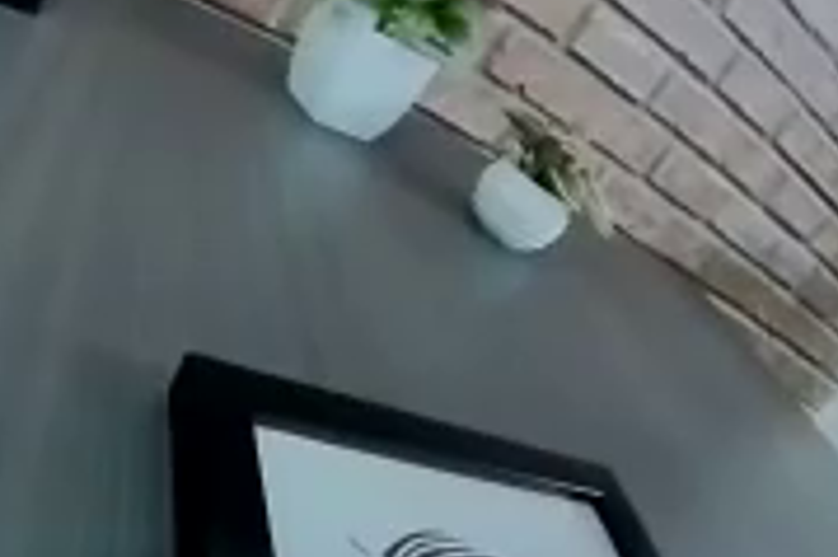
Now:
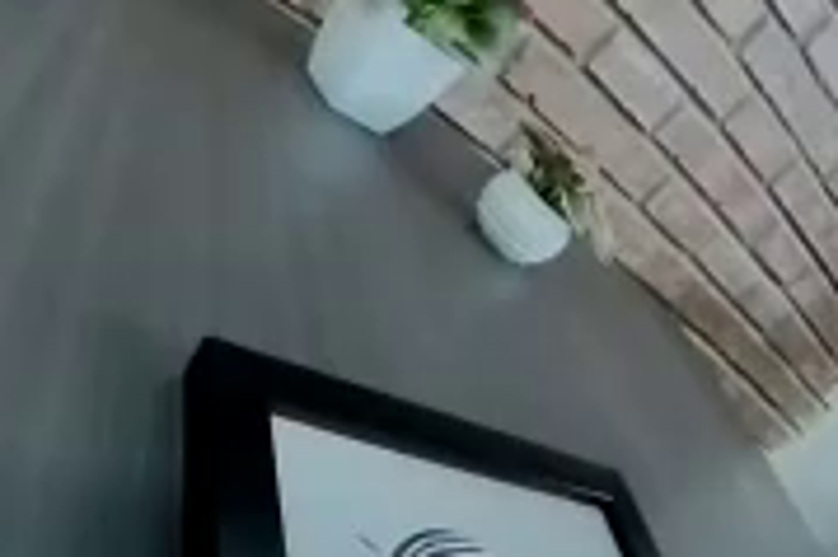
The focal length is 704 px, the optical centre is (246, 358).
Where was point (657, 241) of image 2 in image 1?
[669, 211]
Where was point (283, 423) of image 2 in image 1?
[267, 435]
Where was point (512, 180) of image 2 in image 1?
[505, 169]
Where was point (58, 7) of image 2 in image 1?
[29, 59]
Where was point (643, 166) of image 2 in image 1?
[642, 138]
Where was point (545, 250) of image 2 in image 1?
[546, 235]
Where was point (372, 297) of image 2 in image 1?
[367, 302]
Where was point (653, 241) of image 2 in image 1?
[664, 212]
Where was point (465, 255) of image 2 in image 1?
[466, 249]
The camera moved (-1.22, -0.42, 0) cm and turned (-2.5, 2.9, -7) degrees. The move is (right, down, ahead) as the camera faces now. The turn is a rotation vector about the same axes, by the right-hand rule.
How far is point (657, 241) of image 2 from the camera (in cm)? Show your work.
Match in image 1: (669, 211)
Lens distortion: too large to triangulate
Depth by eye ≈ 72.1 cm
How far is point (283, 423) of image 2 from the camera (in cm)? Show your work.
Match in image 1: (267, 435)
Lens distortion: small
With the camera's turn undone = (267, 435) rotated by (2.5, -2.9, 7) degrees = (224, 404)
Shift in x = 224 − 283 = -59 px
Pixels from centre = 224 − 246 = -22 px
Depth = (focal length × move right − pixels from centre × move ahead) ÷ shift = (704 × (-1.22) − (-22) × 0) ÷ (-59) = (-858.88 − 0) ÷ (-59) = -858.88 ÷ (-59) = 14.6 cm
